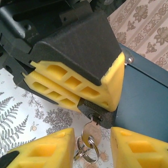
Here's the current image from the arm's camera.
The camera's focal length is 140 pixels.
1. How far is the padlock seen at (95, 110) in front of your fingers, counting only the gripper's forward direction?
1.0 centimetres
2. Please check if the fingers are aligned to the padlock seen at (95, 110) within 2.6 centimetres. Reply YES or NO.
YES
